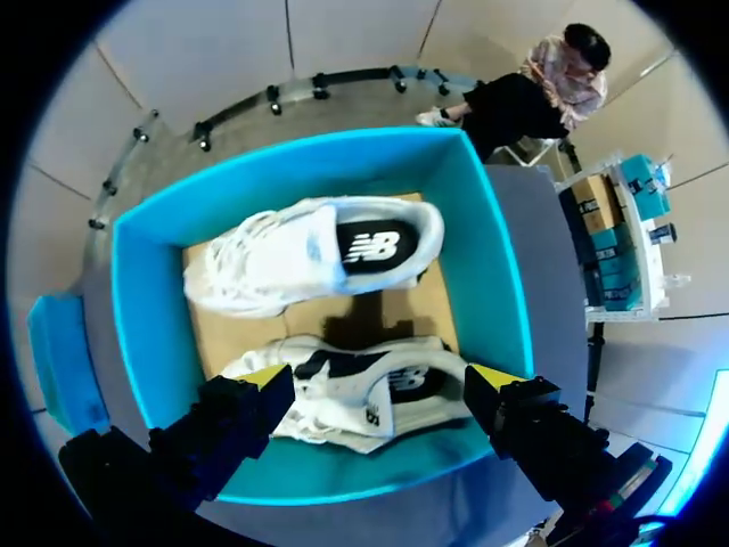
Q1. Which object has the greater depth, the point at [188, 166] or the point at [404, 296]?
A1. The point at [188, 166]

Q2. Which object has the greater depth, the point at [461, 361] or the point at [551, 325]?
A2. The point at [551, 325]

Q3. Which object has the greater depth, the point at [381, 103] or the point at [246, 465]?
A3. The point at [381, 103]

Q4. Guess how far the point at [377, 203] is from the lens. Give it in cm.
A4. Approximately 18.0 centimetres

